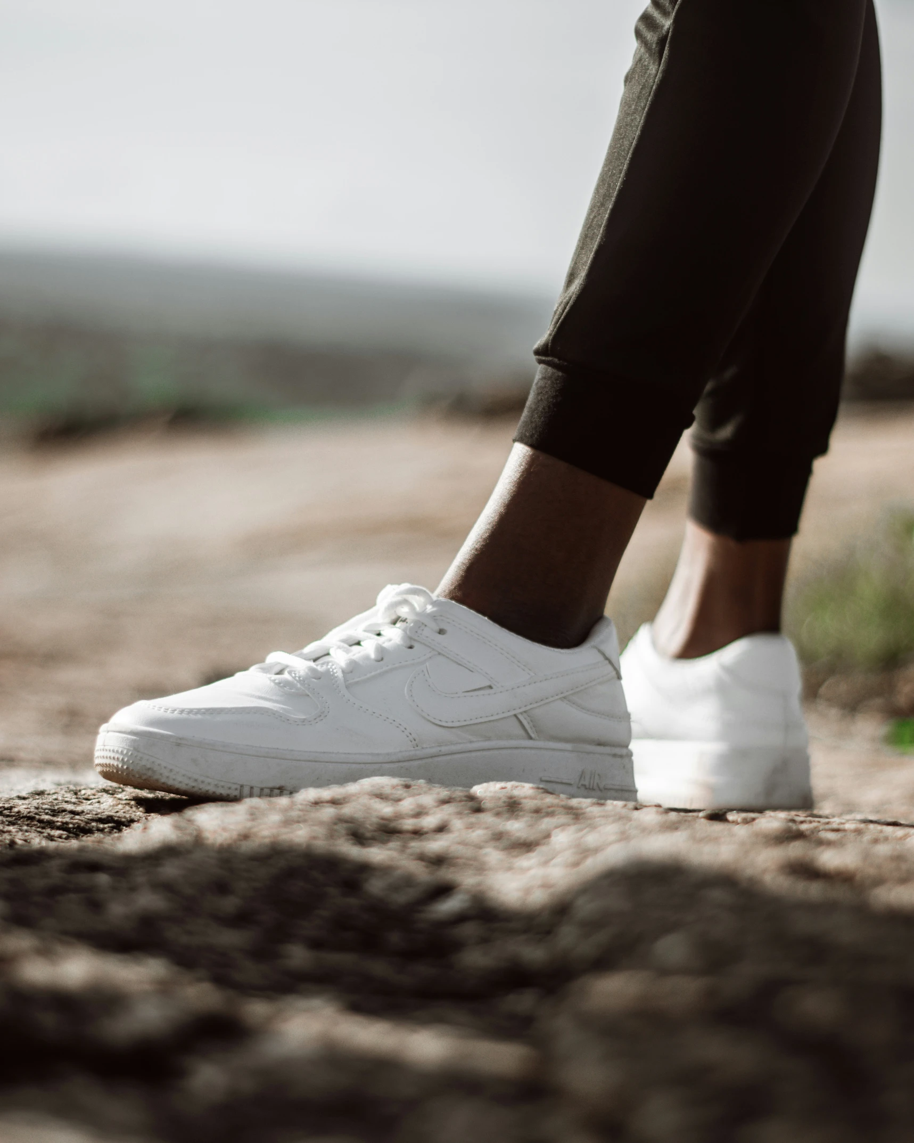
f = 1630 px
What's the distance from my viewpoint to the white rubber midsole at pixel [323, 772]?
about 85.4 cm

Tell me how far it is between the white rubber midsole at pixel [323, 772] and the point at [729, 734].
about 29.4 cm

Which is closer: the nike swoosh logo at pixel [498, 696], the point at [477, 910]?
the point at [477, 910]

How far off is the white sneaker at pixel [392, 712] from whoever took this picture?
about 87.2 cm

